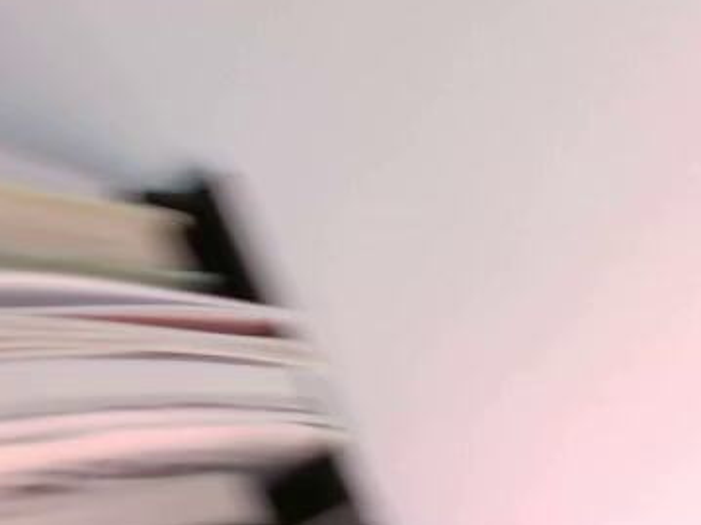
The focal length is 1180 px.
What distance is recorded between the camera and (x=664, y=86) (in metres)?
0.391

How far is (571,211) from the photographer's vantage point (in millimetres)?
399

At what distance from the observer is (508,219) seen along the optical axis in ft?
1.324

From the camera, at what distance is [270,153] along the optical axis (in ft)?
1.302

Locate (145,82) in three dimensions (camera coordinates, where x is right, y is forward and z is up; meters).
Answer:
(-0.067, 0.385, 0.059)

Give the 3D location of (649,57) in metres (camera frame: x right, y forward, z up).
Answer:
(0.099, 0.391, 0.068)

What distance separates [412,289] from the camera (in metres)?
0.412

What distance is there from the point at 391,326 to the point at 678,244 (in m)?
0.102

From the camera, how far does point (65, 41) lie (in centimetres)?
37.7

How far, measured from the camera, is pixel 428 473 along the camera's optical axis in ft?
1.368

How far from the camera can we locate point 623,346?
39.6cm

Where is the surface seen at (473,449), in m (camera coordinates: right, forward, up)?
(0.042, 0.412, -0.065)

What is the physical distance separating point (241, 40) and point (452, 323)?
122mm

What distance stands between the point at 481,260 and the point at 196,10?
12.8cm

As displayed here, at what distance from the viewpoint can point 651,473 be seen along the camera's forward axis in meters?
0.400

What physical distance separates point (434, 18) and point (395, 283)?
92mm

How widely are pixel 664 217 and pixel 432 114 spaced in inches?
3.31

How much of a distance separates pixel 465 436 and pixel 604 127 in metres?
0.116
